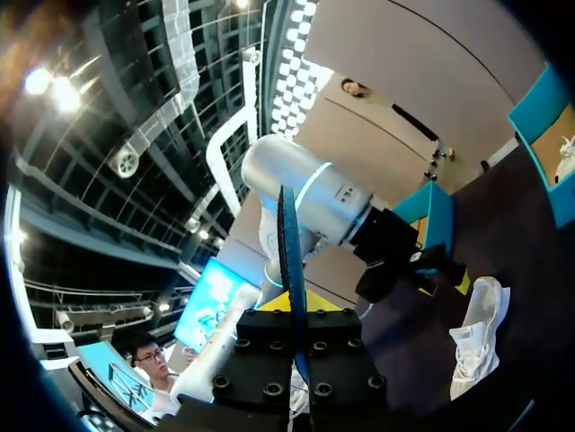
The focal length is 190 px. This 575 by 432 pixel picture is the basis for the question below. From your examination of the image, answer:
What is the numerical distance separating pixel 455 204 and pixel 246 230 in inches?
72.67

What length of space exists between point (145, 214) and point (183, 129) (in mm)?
3589

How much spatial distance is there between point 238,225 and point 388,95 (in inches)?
74.40

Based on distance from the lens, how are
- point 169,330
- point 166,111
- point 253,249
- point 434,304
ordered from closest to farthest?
point 434,304 → point 253,249 → point 166,111 → point 169,330

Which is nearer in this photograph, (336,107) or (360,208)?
(360,208)

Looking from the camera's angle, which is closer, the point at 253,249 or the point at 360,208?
the point at 360,208

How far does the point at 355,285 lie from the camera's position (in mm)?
1984

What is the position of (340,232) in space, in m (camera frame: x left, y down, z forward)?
(-0.049, 0.014, 0.228)

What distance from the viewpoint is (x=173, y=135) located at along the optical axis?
5.020m

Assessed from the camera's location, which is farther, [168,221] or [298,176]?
[168,221]

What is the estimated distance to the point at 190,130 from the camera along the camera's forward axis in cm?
560.0

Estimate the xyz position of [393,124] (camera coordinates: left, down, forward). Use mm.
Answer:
(-1242, -1278, 2047)

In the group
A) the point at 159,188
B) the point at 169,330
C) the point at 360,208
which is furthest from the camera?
the point at 169,330

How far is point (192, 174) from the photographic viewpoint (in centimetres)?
707.3

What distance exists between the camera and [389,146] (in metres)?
2.130

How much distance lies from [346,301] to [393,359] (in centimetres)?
164.6

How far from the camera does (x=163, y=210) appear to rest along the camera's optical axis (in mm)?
6456

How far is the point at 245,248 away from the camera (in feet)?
6.498

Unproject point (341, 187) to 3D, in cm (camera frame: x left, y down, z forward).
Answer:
(-5.1, -4.1, 22.5)

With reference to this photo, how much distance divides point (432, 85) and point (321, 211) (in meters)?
1.346

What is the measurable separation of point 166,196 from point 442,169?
8.647 meters

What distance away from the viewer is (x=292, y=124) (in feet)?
22.764

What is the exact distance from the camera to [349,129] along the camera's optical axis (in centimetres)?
214.7
